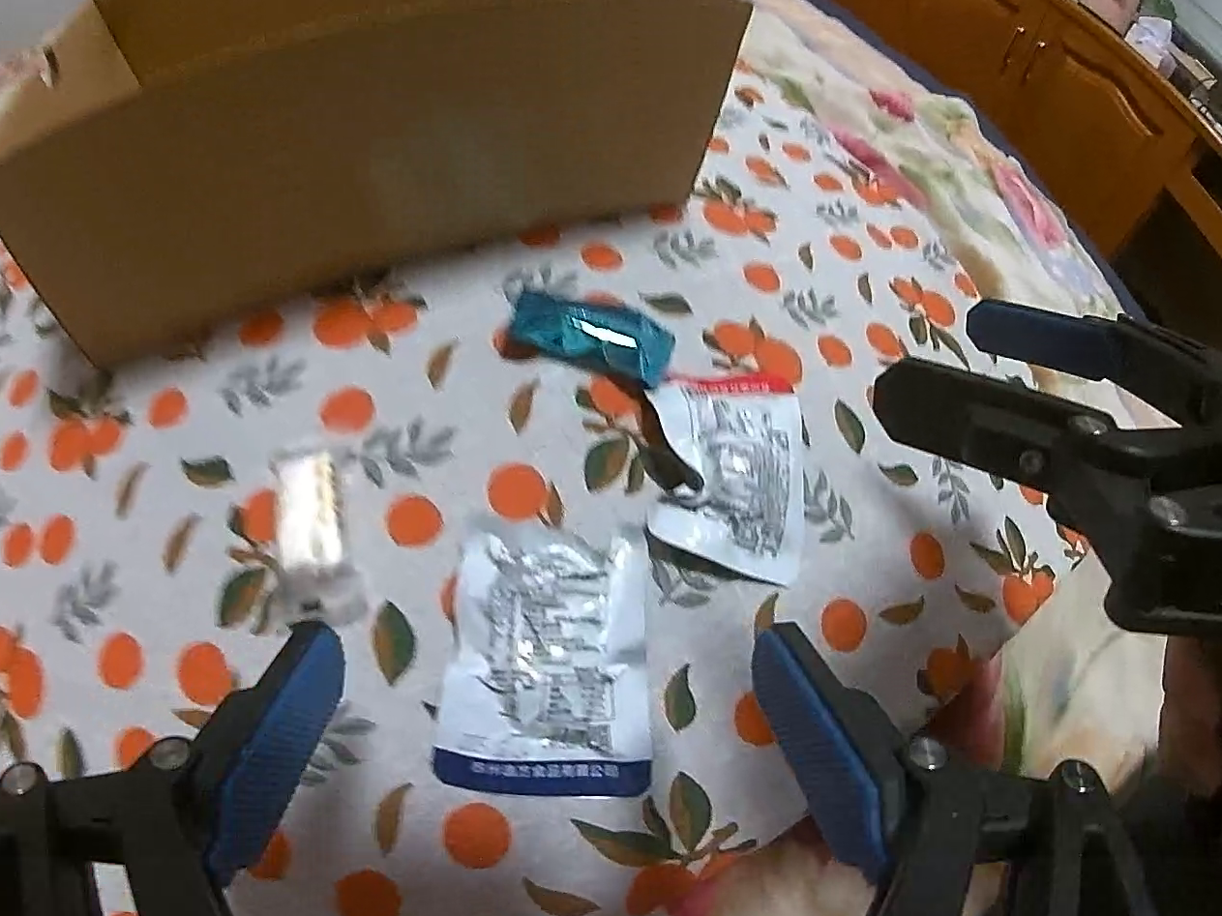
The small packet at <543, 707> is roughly 0.058 m across.
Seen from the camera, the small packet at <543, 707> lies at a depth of 0.164 m.
